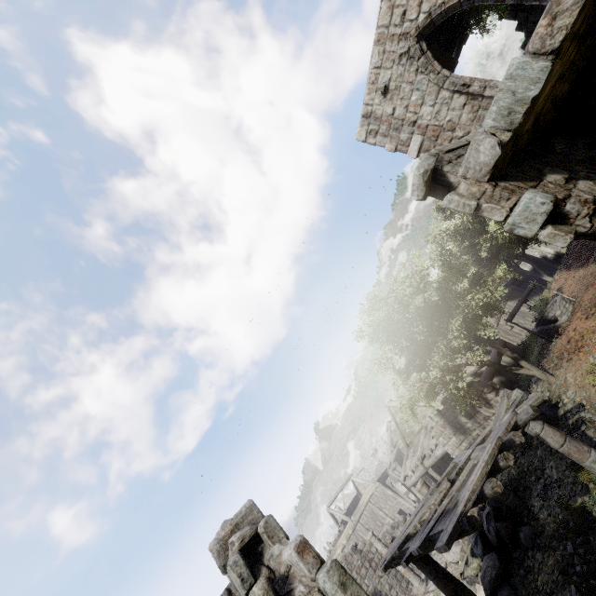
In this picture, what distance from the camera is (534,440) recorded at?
10.9 metres

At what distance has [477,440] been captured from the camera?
959 centimetres

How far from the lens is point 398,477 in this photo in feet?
115

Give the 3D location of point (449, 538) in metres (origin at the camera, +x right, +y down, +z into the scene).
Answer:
(2.84, 4.53, 5.60)

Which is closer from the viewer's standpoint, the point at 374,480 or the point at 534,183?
the point at 534,183

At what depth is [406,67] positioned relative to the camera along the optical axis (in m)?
9.07

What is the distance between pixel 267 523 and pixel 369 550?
2404cm

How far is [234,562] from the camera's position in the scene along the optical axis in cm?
344

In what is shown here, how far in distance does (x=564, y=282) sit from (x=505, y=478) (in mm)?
10979

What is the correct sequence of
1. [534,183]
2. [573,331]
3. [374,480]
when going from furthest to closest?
[374,480] → [573,331] → [534,183]

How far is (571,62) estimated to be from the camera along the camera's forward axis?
4.80 meters

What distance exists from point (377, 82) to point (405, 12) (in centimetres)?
173

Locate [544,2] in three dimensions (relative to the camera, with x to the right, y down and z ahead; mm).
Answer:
(5654, -6786, 6840)

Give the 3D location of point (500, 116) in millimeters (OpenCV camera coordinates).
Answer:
(2724, -2436, 4008)

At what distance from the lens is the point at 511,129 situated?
3.99 meters

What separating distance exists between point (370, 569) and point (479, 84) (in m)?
27.7

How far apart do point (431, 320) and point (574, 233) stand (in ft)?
29.4

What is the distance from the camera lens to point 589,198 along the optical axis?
12.5ft

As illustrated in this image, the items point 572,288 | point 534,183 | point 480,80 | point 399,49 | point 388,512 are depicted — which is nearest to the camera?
point 534,183

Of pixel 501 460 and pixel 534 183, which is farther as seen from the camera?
pixel 501 460

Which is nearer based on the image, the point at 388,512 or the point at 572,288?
the point at 572,288

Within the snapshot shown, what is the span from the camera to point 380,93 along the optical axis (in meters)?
9.89

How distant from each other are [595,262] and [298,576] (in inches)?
662
